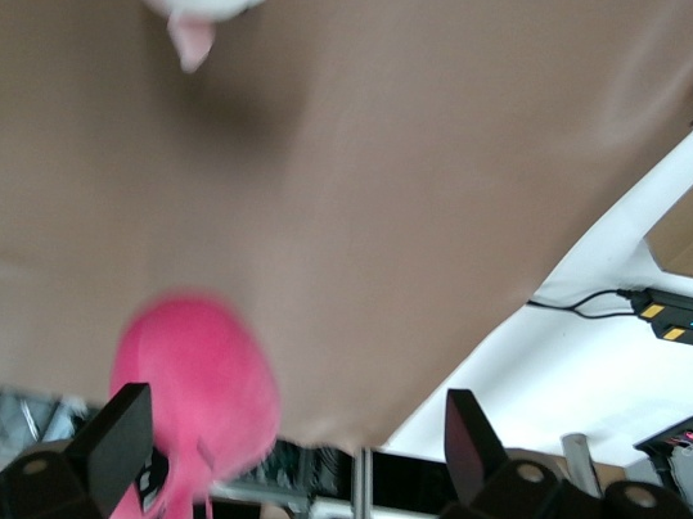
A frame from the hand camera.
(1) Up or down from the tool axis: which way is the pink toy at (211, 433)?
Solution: Down.
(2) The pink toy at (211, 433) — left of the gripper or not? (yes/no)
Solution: Yes.
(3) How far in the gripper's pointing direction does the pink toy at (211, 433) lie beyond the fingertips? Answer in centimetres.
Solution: 15.7 centimetres.
